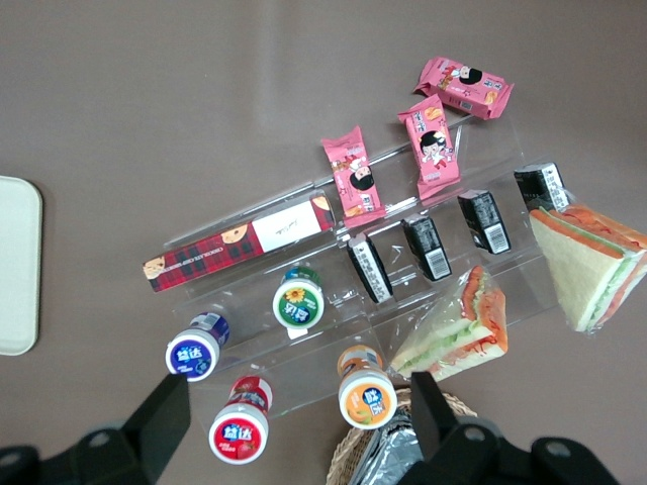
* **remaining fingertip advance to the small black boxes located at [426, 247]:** 28.7 centimetres
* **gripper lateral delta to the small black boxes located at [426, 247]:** 11.8 centimetres right
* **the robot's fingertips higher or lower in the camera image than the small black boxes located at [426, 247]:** lower
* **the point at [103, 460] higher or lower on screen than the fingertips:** lower
